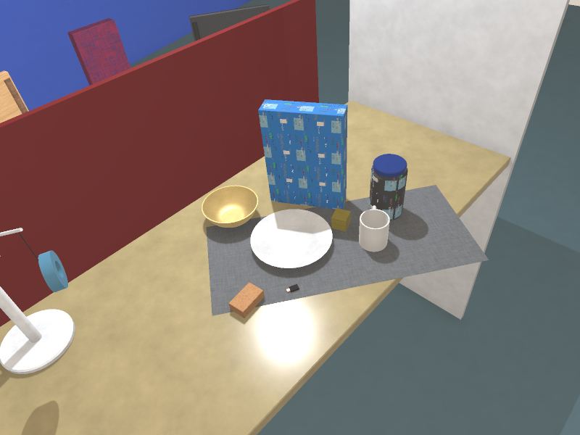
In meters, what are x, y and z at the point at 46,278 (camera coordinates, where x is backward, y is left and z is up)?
(-0.721, 0.402, -0.101)

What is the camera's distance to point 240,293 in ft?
3.09

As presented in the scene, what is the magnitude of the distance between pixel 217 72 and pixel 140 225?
0.52 meters

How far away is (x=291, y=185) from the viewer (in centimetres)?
113.5

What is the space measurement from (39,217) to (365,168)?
877 millimetres

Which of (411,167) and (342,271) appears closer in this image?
(342,271)

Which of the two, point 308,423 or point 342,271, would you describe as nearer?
point 342,271

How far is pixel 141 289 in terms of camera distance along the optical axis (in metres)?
1.00

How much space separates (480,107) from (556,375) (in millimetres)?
1058

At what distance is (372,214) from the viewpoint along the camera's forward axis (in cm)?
103.7

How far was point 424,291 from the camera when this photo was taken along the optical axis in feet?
6.12

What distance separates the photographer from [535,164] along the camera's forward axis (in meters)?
2.49

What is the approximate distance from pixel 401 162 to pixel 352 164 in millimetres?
278

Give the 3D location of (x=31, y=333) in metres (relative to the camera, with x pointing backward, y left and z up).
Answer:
(-0.885, 0.524, -0.235)

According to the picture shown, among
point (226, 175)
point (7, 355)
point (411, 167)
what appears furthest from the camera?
point (226, 175)

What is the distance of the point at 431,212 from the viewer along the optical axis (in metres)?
1.11

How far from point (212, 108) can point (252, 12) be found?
120.6 centimetres

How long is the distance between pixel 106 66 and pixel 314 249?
2101 mm

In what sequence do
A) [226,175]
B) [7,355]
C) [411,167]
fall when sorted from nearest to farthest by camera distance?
[7,355] → [411,167] → [226,175]

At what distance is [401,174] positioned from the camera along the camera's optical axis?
100.7 centimetres

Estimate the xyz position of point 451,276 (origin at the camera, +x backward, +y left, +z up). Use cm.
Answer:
(-169.9, -62.8, -23.0)

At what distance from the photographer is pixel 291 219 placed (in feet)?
3.67

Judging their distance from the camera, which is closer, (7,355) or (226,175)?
(7,355)
